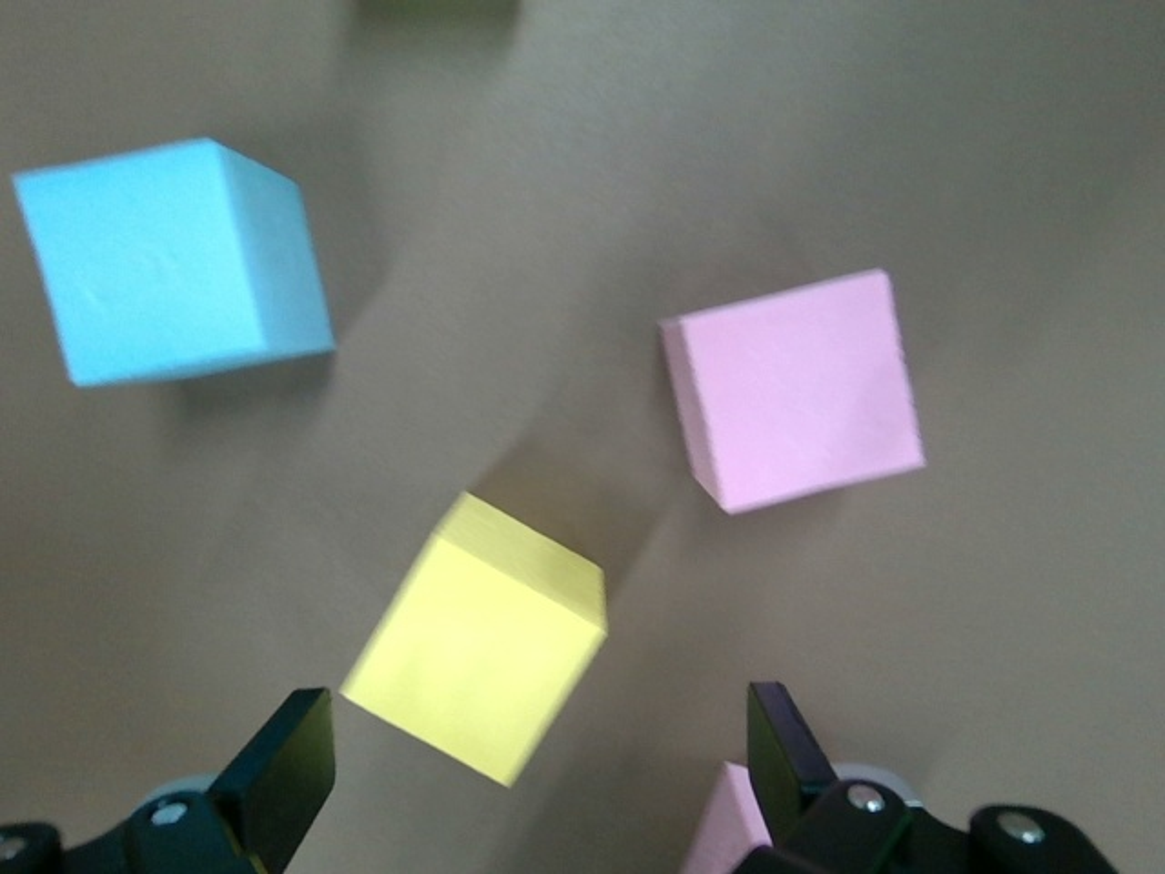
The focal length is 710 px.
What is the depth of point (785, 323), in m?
0.205
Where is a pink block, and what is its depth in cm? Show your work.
Position in the image: (790, 381)
Opposite edges: (772, 296), (818, 490)
Size in pixels = sqrt((818 - 772)**2 + (490 - 296)**2) = 199 px
Physical size ~ 6.0 cm
Distance from the camera = focal length * physical size / size in pixels = 710 * 6.0 / 199 = 21.4 cm
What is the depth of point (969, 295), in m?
0.259
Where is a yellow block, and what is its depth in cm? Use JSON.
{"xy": [492, 629], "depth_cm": 21.2}
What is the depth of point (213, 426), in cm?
26.8
